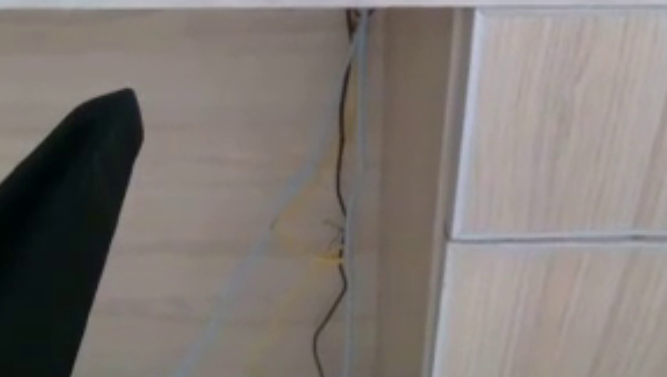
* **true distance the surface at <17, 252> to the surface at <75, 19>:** 83.2 cm
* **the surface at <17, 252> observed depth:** 9.1 cm
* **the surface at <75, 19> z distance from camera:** 85.8 cm
